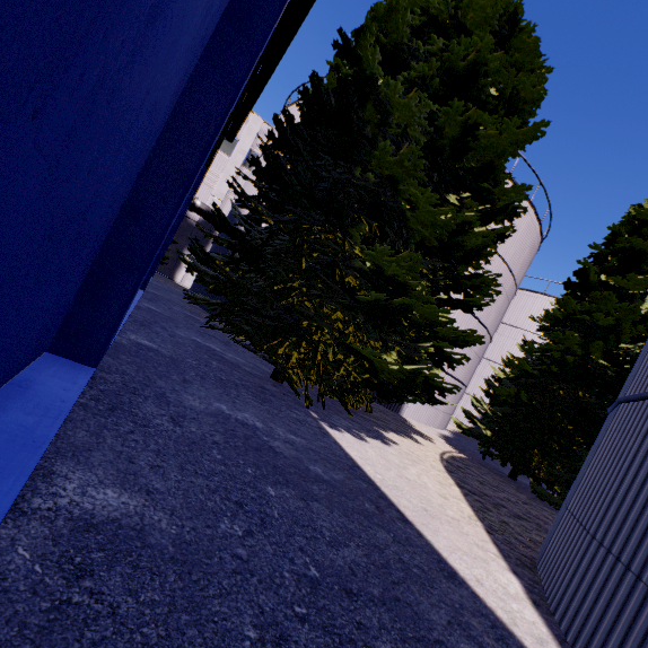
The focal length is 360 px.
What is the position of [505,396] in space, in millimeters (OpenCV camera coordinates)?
(6869, 2793, 13580)

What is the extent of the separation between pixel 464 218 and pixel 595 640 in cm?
789

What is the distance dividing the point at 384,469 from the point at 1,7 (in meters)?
6.58

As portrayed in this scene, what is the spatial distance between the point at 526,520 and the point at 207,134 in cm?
960

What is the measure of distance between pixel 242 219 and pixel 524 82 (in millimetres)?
9649

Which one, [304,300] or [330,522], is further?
[304,300]

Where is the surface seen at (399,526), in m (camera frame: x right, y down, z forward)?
(0.88, 2.40, 4.17)

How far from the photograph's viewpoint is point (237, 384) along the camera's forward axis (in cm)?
693

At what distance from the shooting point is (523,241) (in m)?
18.5

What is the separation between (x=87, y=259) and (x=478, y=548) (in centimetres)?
587

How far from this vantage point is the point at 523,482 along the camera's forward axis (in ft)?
48.8

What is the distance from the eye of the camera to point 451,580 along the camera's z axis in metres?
3.51

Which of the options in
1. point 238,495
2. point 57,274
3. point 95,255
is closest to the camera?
point 57,274

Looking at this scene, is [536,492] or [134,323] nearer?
[134,323]

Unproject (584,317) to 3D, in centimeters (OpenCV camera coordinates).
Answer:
(962, -20, 1335)

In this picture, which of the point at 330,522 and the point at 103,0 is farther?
the point at 330,522

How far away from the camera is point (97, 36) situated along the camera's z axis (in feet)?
5.08

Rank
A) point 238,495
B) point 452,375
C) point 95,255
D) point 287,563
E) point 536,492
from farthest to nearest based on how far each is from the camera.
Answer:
point 452,375 → point 536,492 → point 95,255 → point 238,495 → point 287,563

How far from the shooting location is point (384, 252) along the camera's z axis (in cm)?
664

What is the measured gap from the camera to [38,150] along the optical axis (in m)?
1.54

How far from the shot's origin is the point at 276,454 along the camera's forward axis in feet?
14.6

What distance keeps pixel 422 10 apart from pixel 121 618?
10.8m

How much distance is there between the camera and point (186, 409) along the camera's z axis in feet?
14.6
